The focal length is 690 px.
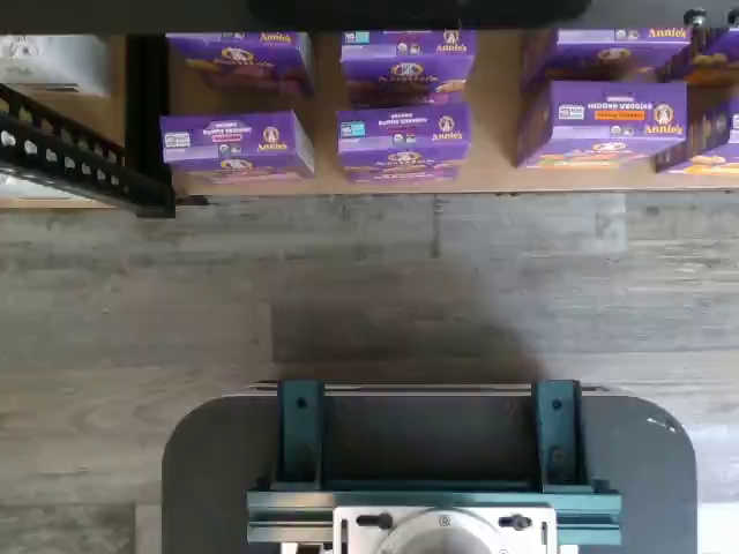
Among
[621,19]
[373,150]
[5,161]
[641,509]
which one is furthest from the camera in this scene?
[373,150]

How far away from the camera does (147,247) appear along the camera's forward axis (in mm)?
1037

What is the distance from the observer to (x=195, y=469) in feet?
2.249

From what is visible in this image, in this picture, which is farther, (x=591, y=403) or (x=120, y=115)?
(x=120, y=115)

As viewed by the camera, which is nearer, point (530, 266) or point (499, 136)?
point (499, 136)

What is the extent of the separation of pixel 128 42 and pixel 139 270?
322mm

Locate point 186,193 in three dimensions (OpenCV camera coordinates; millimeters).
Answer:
(-267, -133, 967)

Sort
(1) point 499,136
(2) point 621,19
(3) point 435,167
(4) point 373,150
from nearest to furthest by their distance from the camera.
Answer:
(2) point 621,19, (4) point 373,150, (3) point 435,167, (1) point 499,136

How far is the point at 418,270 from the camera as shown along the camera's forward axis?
1020 millimetres

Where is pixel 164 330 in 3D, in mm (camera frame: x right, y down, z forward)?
(-319, 61, 1037)

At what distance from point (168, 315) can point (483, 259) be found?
47.4 centimetres

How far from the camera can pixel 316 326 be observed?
1027 millimetres

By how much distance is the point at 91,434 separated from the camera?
1.045 m

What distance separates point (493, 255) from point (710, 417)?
1.271 ft

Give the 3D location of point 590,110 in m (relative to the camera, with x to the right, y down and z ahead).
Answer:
(0.218, -0.185, 0.723)

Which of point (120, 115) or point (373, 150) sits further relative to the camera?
point (120, 115)

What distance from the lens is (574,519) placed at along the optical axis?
24.09 inches

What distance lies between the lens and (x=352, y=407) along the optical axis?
0.684 metres

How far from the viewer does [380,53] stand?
73.0 centimetres

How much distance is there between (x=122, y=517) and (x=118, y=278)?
14.00 inches

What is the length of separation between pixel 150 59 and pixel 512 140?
0.485 meters

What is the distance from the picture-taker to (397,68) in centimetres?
76.5

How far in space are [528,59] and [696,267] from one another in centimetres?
39.5
